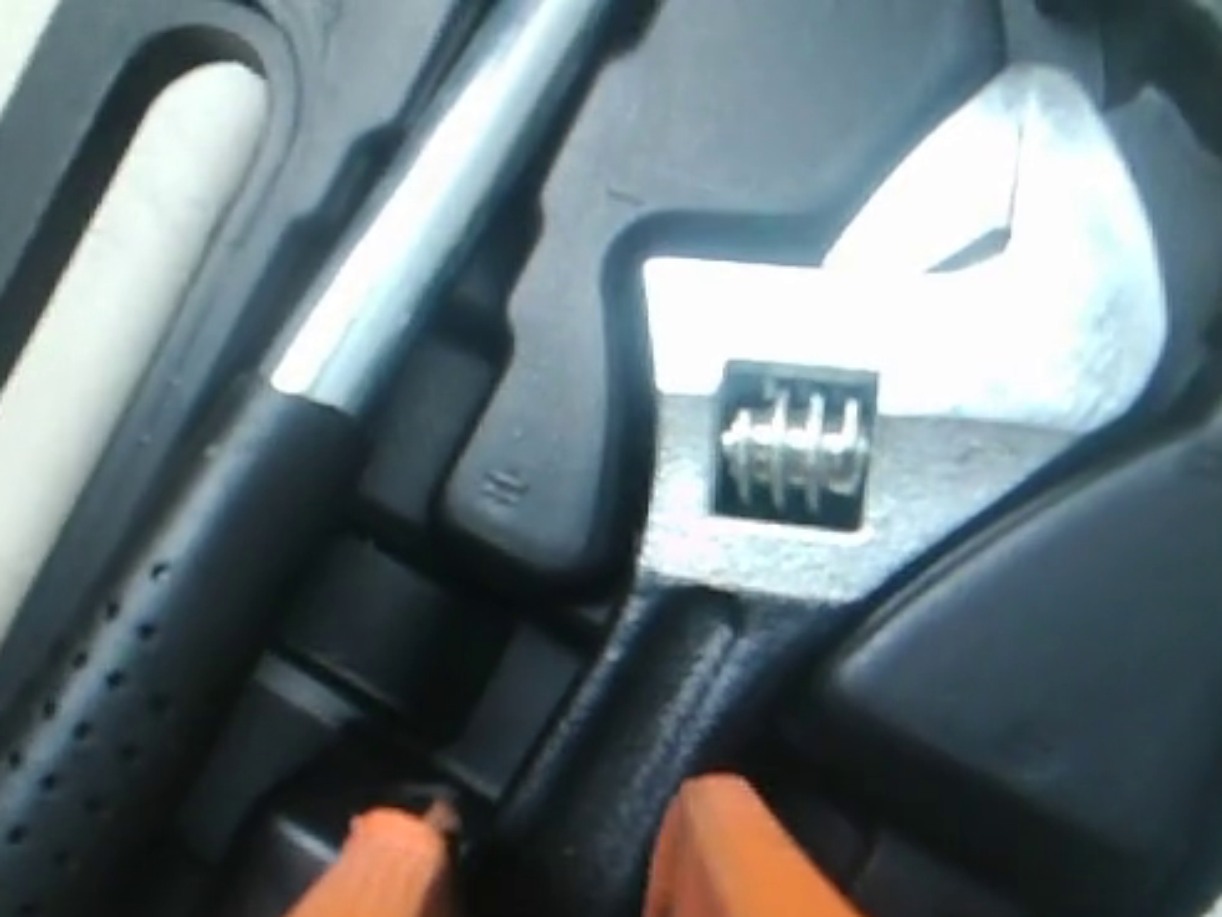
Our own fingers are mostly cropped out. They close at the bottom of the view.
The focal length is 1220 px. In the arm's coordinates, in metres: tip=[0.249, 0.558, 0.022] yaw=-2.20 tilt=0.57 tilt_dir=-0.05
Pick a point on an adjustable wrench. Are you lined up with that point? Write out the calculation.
Adjustable wrench: at (796, 535)
Where the gripper would land: (584, 867)
Error right in the picture ≈ 0.021 m
Error up in the picture ≈ 0.034 m
Picture right, in the arm's axes = (cos(yaw), sin(yaw)) = (cos(-2.20), sin(-2.20)) = (-0.589, -0.808)
Picture up, in the arm's axes = (-sin(yaw), cos(yaw)) = (0.808, -0.589)
Move = error right × picture right + error up × picture up = 0.021 × (-0.589, -0.808) + 0.034 × (0.808, -0.589) = (0.015, -0.037) m
Target = tip + move = (0.249, 0.558) + (0.015, -0.037) = (0.264, 0.521) m
Length of the move = √(0.015² + (-0.037)²) = 0.040 m
Lined up (within 0.02 m)? 0.040 ≥ 0.02, so no
